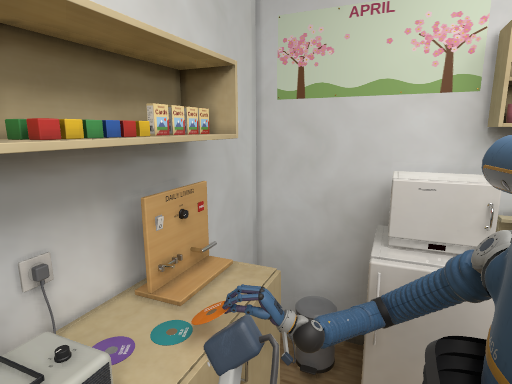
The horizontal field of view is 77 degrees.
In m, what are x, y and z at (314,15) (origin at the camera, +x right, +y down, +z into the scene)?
(0.344, -1.039, 1.903)

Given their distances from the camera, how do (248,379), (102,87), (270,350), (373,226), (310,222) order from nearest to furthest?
1. (102,87)
2. (248,379)
3. (270,350)
4. (373,226)
5. (310,222)

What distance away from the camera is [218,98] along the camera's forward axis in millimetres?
1313

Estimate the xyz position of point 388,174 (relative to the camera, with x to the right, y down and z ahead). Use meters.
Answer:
(0.778, -0.103, 1.899)

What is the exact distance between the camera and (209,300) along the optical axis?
3.648 feet

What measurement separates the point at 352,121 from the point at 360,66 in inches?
12.17

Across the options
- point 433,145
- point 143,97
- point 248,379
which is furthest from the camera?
point 433,145

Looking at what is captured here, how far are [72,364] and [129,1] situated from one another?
3.631ft

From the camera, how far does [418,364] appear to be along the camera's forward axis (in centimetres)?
141.1

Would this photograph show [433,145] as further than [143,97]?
Yes

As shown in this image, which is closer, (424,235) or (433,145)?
(424,235)

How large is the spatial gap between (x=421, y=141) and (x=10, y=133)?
1.83 m

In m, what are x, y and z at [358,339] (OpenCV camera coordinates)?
(0.682, 0.982, 2.153)

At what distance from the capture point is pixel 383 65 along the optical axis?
71.14 inches

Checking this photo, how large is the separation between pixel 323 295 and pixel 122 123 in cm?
180.8

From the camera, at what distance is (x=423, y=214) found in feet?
4.77

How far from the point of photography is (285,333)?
2.812 feet

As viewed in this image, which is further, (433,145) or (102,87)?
(433,145)

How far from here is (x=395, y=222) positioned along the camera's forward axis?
59.35 inches

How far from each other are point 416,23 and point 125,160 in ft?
5.33

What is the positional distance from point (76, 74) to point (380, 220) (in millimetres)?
1717

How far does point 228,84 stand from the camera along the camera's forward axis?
128.4cm

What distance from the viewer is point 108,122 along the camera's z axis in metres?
0.80
